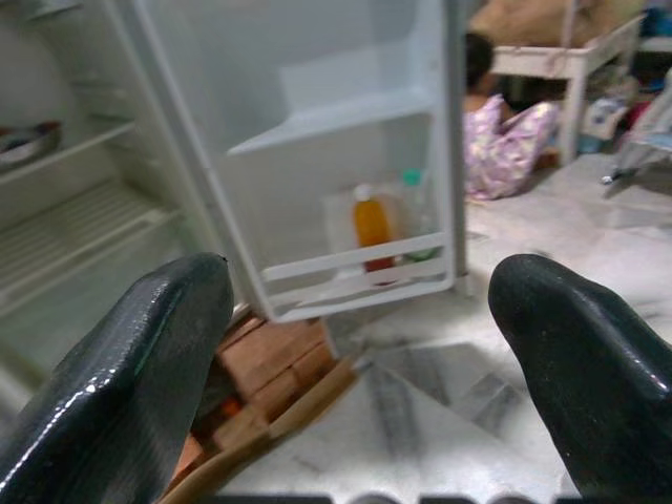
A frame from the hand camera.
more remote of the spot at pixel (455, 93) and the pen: not found
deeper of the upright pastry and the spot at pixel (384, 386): not in view
